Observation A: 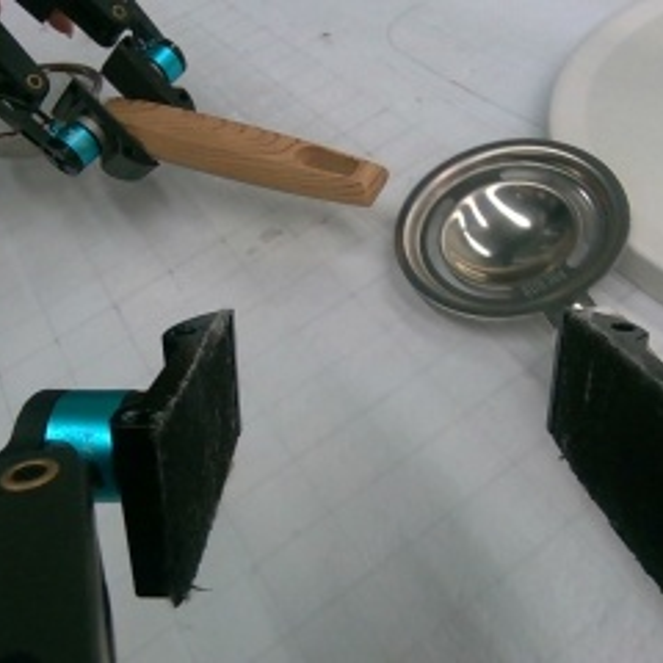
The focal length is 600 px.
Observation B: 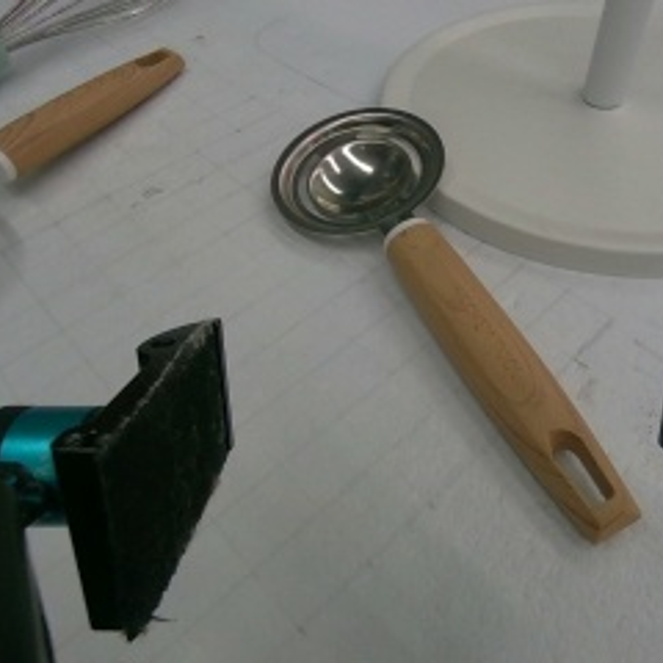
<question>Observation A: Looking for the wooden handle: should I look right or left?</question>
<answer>Left</answer>
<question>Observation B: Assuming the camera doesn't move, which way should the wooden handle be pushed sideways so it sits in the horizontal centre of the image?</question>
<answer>Left</answer>
